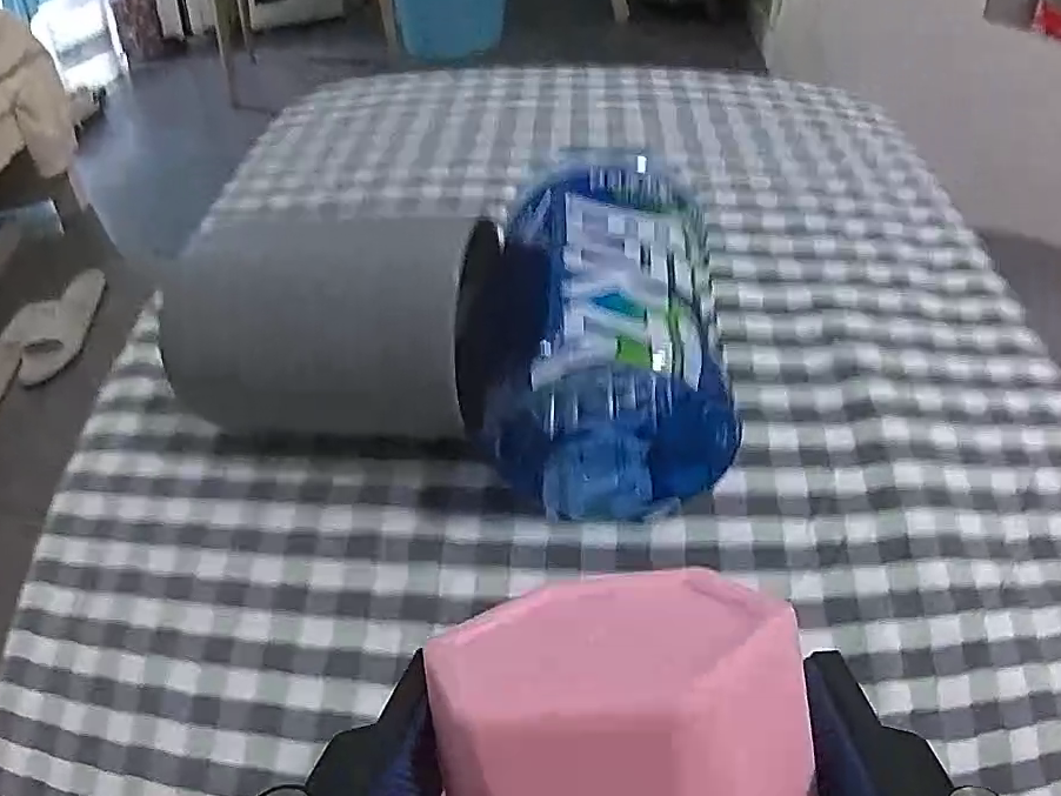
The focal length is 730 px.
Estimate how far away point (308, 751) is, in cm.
16.9
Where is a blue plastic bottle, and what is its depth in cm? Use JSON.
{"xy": [609, 416], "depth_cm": 18.1}
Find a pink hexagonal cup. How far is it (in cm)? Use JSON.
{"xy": [624, 730], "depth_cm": 8.1}
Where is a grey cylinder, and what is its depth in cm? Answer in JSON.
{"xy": [297, 326], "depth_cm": 18.4}
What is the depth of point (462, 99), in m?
0.390
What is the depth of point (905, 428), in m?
0.242
